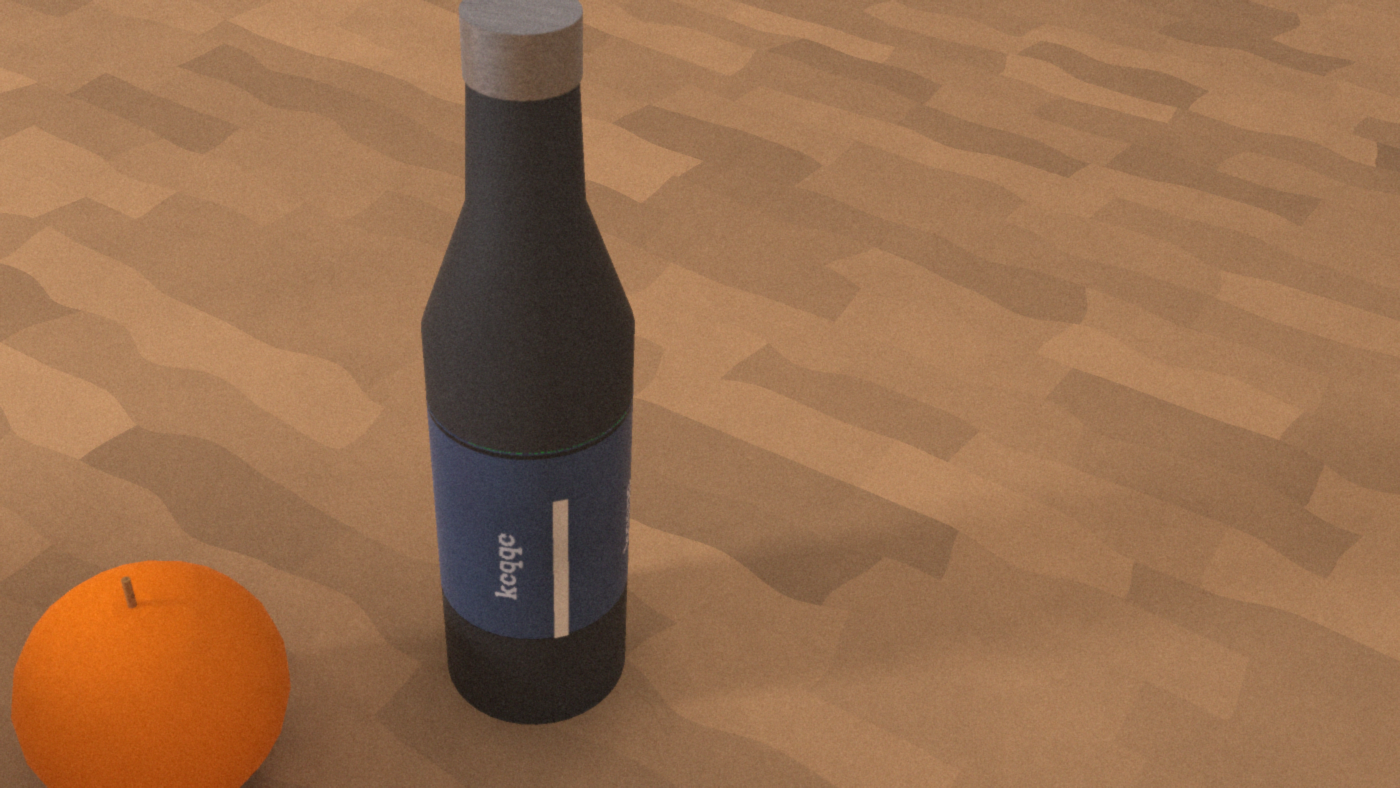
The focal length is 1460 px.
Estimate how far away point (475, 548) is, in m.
0.429
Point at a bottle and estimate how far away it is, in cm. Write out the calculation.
Position in the image: (529, 385)
Opposite edges: (424, 362), (633, 362)
Size in pixels = 633 - 424 = 209 px
True size ≈ 5.7 cm
Distance = focal length · true size / size in pixels = 1460 · 5.7 / 209 = 39.8 cm
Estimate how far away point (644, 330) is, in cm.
64.9
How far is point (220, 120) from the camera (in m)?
0.781
